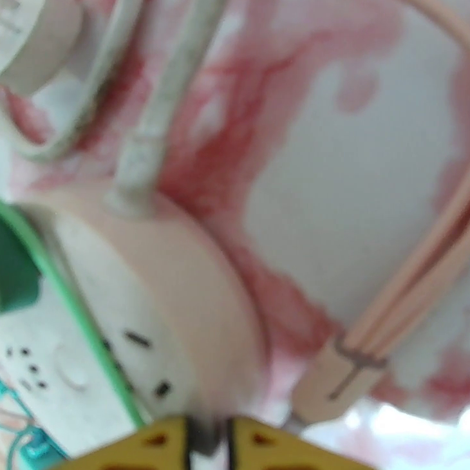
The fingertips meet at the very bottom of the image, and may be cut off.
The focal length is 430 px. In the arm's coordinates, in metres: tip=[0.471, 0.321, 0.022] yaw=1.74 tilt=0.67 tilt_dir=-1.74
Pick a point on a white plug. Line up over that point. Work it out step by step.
White plug: pixel (27, 39)
Spot straight below the gripper: (260, 407)
Gap right in the image: about -0.065 m
Gap up in the image: about 0.094 m
Image right, in the arm's axes = (cos(yaw), sin(yaw)) = (cos(1.74), sin(1.74)) = (-0.168, 0.986)
Image up, in the arm's axes = (-sin(yaw), cos(yaw)) = (-0.986, -0.168)
Move = gap right * image right + gap up * image up = -0.065 * (-0.168, 0.986) + 0.094 * (-0.986, -0.168) = (-0.082, -0.080) m
Target = tip + move = (0.471, 0.321) + (-0.082, -0.080) = (0.389, 0.241) m
Distance to move = sqrt((-0.082)^2 + (-0.080)^2) = 0.115 m
Lined up to begin with (within 0.02 m)? 0.115 >= 0.02, so no
